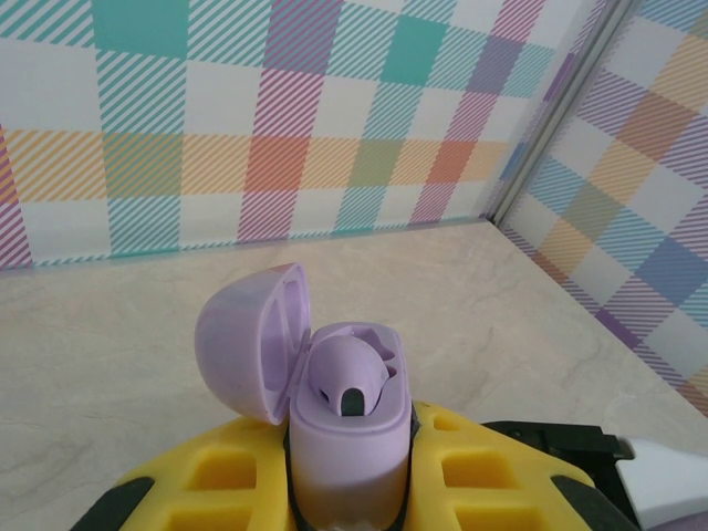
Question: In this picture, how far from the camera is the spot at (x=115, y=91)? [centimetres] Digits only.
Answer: 46.0

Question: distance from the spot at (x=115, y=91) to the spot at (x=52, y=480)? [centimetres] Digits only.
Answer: 38.0

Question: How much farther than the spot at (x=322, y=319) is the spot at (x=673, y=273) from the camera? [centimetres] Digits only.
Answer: 14.4

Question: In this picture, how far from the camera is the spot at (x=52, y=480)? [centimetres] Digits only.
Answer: 36.0

